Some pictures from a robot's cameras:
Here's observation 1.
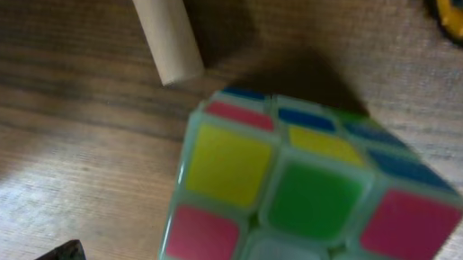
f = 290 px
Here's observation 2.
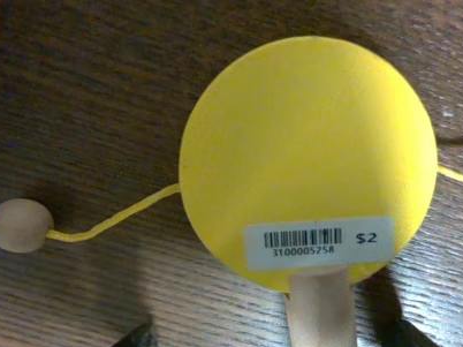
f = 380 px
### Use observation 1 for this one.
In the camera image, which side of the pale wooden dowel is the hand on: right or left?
right

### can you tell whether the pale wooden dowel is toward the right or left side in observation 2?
right

